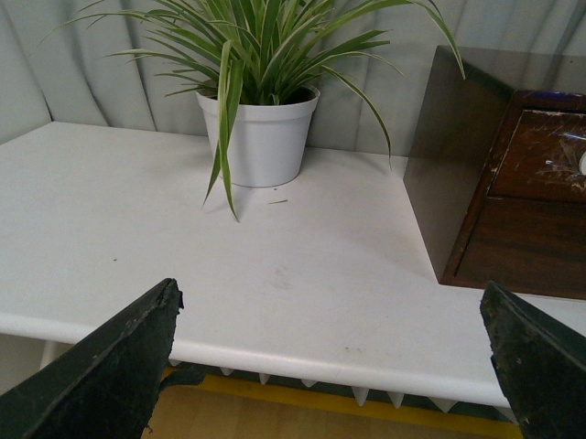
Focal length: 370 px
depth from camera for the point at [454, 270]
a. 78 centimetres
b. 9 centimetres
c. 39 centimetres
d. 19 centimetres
c
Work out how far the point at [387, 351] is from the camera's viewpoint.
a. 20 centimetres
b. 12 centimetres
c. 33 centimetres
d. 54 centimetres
c
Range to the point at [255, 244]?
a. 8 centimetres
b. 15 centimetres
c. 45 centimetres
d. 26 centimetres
c
